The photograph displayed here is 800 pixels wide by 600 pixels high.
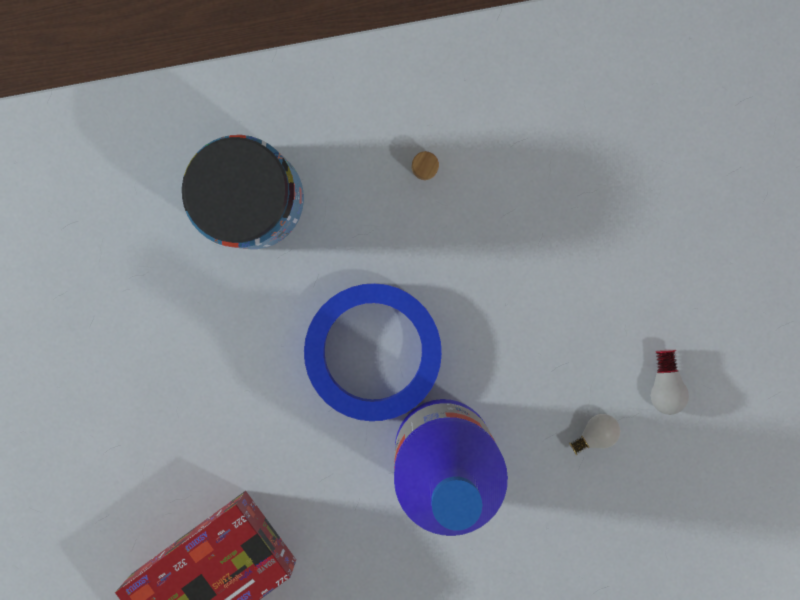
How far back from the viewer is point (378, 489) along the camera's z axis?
123.5cm

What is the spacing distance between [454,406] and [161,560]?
245 mm

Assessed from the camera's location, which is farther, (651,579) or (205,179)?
(651,579)

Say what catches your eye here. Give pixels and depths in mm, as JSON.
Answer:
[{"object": "bulb", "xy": [668, 385], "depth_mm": 1207}]

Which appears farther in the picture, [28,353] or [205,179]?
[28,353]

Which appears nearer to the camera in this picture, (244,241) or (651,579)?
(244,241)

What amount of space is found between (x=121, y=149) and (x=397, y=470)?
0.366 meters

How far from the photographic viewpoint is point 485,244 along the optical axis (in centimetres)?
123.1

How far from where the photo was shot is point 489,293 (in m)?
1.232

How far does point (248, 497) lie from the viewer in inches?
48.21

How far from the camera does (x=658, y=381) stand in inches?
47.74

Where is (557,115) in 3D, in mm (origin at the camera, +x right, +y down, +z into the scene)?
(123, -144, 1229)

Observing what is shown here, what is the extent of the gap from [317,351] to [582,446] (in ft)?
0.714

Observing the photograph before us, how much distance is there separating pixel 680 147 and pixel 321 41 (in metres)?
0.292

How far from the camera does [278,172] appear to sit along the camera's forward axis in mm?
1096

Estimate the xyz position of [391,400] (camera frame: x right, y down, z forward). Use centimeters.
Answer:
(-0.7, 7.7, 120.9)

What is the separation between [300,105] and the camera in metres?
1.229

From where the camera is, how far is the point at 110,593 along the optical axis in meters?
1.237
